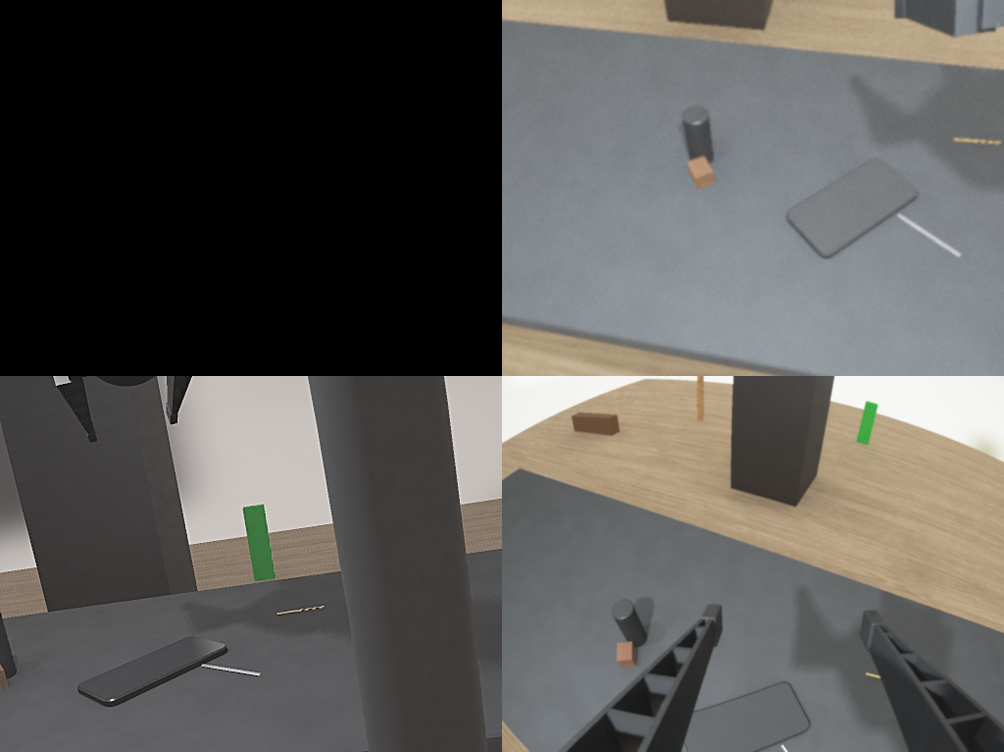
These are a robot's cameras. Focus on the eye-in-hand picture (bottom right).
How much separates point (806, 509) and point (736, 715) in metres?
1.652

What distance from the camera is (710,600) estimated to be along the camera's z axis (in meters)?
0.494

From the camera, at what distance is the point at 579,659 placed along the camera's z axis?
39.9cm

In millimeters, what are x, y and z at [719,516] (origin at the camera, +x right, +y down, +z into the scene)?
(-204, -281, 1775)

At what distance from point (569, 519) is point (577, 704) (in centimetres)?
46.4

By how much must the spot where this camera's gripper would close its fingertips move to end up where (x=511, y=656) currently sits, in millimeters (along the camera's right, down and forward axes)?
(-438, 123, 228)

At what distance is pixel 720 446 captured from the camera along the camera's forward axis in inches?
97.97

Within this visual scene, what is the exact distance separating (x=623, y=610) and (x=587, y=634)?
0.404 feet

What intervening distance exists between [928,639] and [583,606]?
1.962ft

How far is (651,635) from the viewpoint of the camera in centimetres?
44.0

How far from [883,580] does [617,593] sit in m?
1.327

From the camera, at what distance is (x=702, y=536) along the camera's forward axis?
1.976ft

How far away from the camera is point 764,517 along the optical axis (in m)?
1.785

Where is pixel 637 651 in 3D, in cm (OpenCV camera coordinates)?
(-17.5, 13.1, 41.8)

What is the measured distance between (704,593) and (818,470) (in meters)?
2.001

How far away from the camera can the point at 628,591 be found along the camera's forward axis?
498 mm

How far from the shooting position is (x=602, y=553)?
0.560m

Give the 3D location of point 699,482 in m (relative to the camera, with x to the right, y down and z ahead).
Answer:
(-0.383, -0.574, 2.051)

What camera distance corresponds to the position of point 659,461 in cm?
227.5
